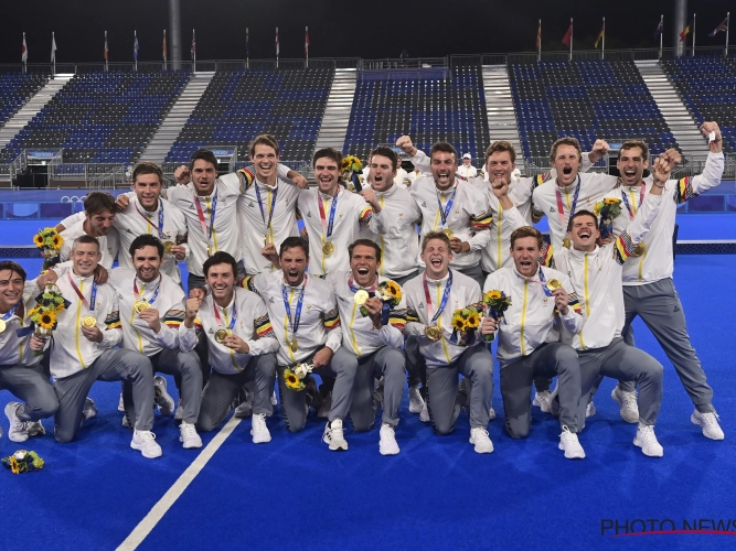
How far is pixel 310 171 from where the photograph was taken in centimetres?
2906

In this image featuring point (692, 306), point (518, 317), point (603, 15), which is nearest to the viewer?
point (518, 317)

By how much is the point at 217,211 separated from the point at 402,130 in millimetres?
28773

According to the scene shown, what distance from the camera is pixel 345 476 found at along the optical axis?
15.4ft

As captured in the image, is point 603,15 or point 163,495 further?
point 603,15

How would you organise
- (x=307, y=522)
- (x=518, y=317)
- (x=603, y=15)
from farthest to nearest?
(x=603, y=15)
(x=518, y=317)
(x=307, y=522)

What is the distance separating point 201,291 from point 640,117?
107 feet

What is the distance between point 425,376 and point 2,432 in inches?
130

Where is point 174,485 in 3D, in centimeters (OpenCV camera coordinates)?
(-121, 132, 456)

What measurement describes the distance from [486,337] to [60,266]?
10.9 feet

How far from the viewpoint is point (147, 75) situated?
4102 centimetres

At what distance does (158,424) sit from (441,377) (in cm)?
227

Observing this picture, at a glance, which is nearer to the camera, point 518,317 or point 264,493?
point 264,493

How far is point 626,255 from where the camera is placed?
17.5ft

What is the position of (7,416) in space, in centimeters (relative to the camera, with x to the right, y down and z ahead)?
(-287, 112, 574)

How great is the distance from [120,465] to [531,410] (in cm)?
323

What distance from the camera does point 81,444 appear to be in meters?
5.28

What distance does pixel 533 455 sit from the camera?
5.02 meters

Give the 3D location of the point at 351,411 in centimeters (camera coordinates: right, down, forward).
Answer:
(-13, 105, 561)

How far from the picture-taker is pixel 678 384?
263 inches

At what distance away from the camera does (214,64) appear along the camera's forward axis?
41.7 metres

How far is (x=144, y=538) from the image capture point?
3876 mm
